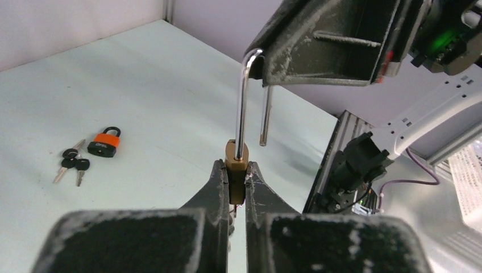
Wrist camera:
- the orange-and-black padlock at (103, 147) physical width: 4.4 centimeters
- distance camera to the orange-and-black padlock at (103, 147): 44.9 centimeters
